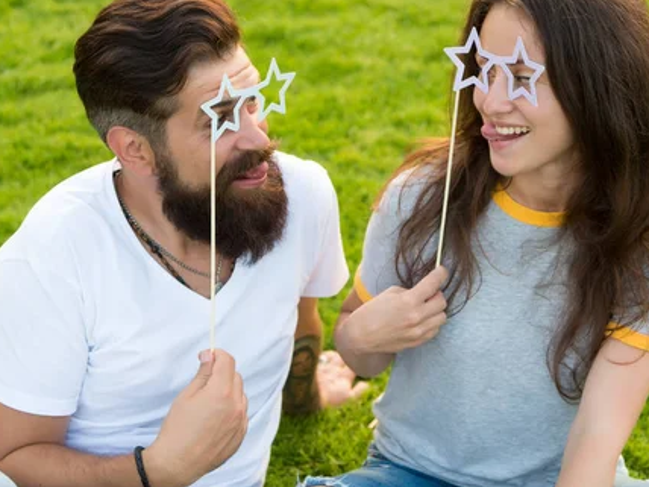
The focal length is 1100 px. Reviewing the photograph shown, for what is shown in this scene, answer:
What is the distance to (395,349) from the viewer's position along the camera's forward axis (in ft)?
8.17

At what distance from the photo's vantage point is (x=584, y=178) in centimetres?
247

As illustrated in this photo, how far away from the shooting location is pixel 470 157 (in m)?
2.59

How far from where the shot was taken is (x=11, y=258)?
2.40 metres

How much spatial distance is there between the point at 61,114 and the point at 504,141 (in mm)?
3126

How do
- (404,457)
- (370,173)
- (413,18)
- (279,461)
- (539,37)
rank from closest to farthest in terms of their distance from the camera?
1. (539,37)
2. (404,457)
3. (279,461)
4. (370,173)
5. (413,18)

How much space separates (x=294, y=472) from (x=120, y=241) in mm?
1137

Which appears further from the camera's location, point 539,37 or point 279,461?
point 279,461

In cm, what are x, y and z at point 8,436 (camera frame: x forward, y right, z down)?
(246, -70, 43)

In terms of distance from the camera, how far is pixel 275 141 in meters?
2.65

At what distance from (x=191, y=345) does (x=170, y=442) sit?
0.29 meters

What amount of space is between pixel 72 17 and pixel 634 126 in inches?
163

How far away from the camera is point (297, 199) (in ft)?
9.02

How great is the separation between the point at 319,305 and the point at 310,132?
46.3 inches

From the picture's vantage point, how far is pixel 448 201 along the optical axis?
256 centimetres

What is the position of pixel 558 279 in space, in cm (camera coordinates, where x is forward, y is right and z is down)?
(251, 54, 8)

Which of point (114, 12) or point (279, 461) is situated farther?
point (279, 461)

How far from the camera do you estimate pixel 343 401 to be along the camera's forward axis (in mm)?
3513

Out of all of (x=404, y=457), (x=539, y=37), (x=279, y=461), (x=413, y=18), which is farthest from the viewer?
(x=413, y=18)

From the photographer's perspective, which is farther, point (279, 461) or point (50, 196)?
point (279, 461)

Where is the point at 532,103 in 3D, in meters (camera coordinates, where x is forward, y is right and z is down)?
(2.29, 0.44, -0.29)

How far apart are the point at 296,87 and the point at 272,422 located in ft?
8.46

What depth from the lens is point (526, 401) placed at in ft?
8.48
